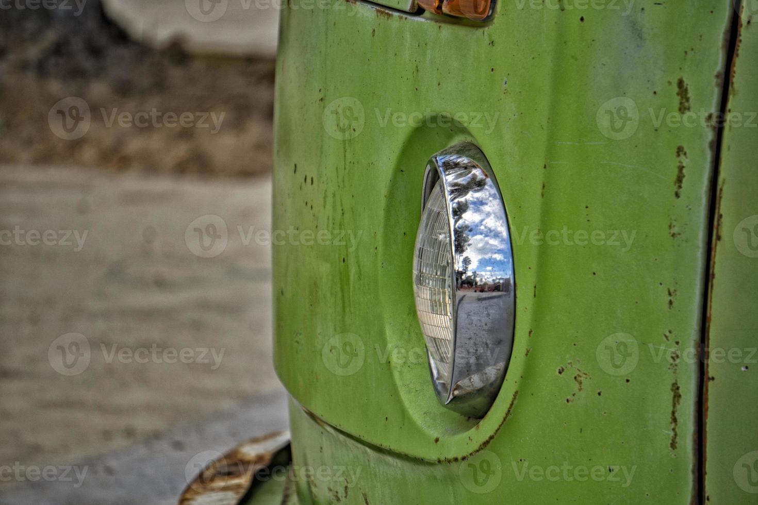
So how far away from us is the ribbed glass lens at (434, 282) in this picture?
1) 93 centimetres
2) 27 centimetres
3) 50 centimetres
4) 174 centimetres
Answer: 1
